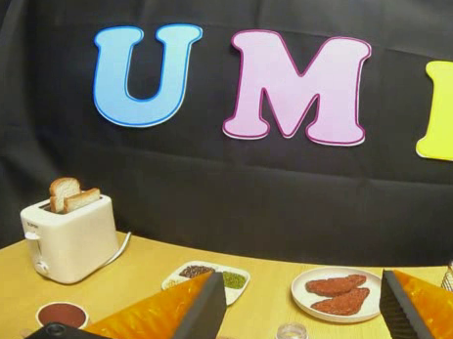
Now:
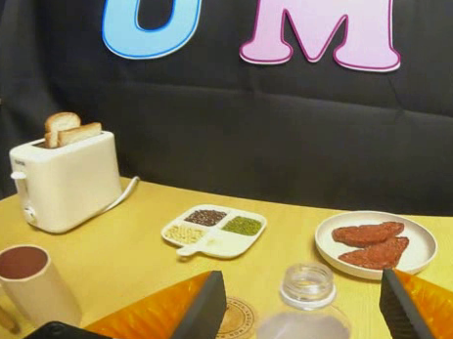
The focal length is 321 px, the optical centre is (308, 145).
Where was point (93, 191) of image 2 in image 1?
[96, 248]
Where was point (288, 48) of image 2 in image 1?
[265, 125]
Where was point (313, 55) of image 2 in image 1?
[288, 131]
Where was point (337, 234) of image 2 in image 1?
[309, 286]
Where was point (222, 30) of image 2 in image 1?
[206, 102]
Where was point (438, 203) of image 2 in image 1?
[396, 257]
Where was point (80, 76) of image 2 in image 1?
[72, 133]
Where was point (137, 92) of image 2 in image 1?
[127, 156]
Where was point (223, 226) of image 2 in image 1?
hidden
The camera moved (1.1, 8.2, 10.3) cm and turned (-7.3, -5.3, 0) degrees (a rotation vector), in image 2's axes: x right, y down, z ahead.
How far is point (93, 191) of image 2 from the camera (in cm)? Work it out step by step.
Match in image 1: (96, 248)
Lens distortion: too large to triangulate
Depth by eye ≈ 51.3 cm
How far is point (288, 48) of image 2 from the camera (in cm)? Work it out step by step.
Match in image 1: (265, 125)
Lens distortion: too large to triangulate
Depth by eye ≈ 65.4 cm
